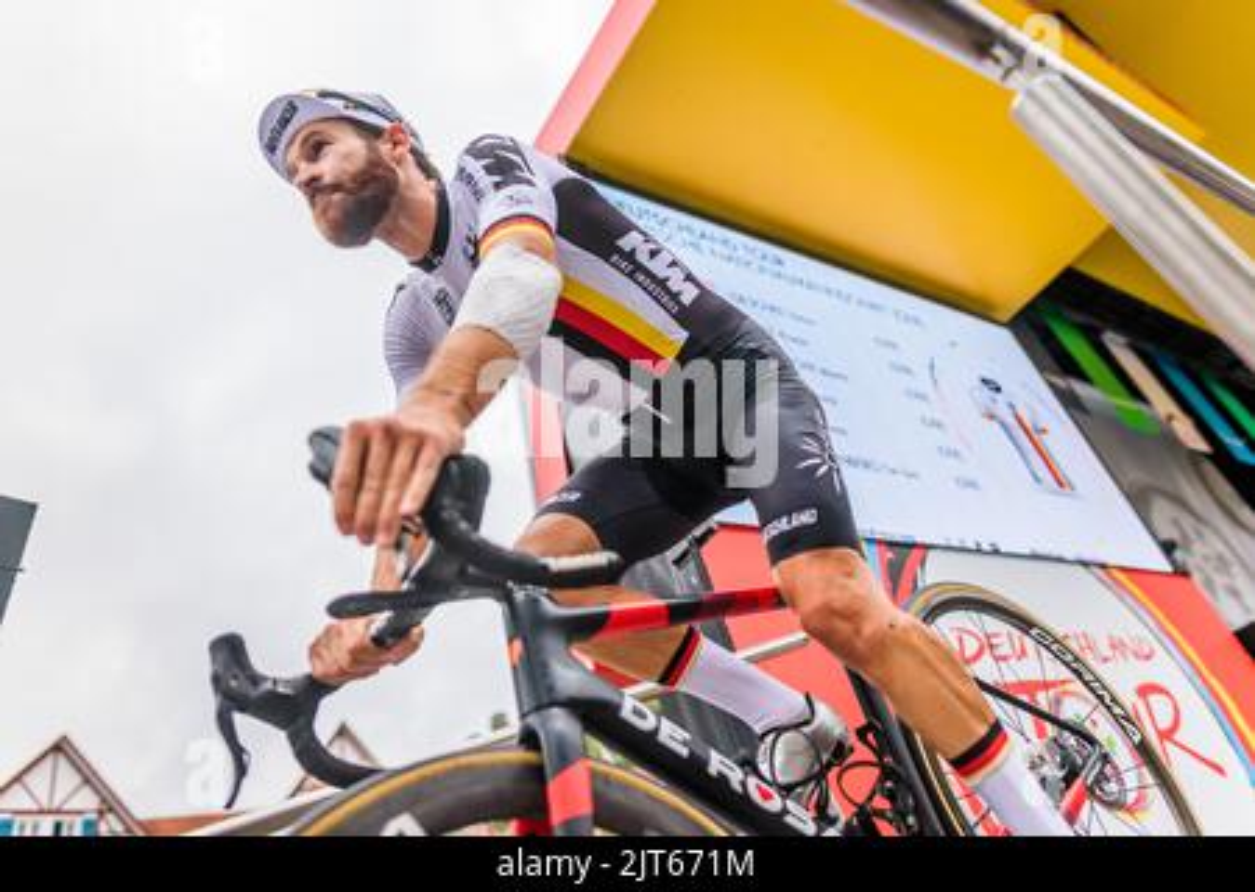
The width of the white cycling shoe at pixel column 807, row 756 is 12 centimetres.
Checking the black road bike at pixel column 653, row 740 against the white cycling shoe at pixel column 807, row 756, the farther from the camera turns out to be the white cycling shoe.
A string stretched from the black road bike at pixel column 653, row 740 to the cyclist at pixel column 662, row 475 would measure 57 centimetres.
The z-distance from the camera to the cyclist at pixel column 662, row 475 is 181 centimetres.
